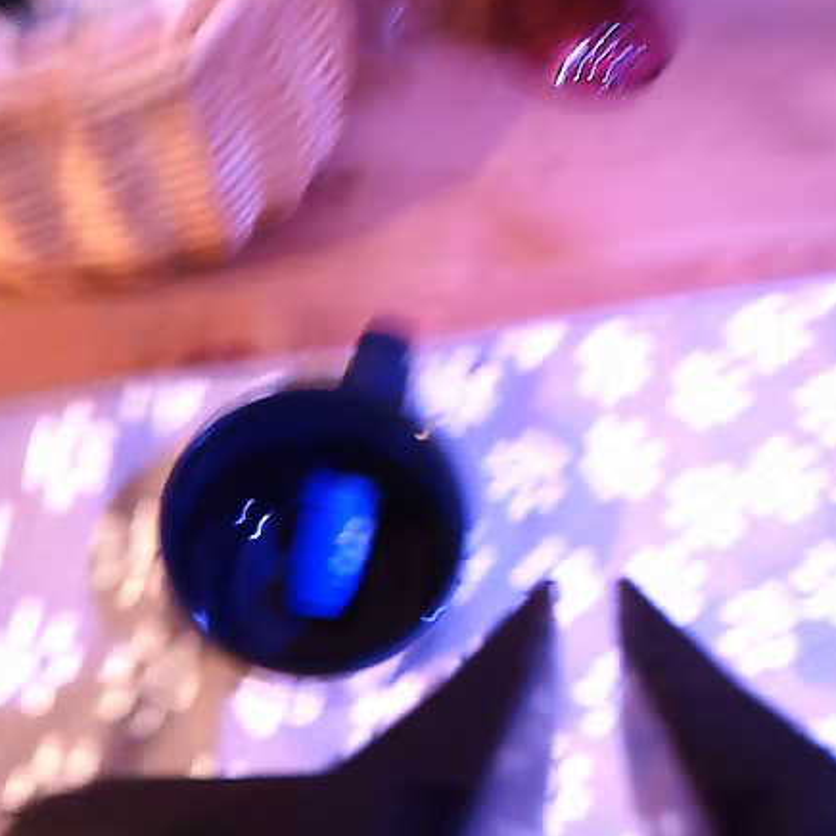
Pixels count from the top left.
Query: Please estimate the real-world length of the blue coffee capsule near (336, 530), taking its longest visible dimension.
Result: 4.6 centimeters.
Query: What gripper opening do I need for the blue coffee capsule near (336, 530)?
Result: 2.4 centimeters.
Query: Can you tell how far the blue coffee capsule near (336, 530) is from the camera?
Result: 28.3 centimeters.
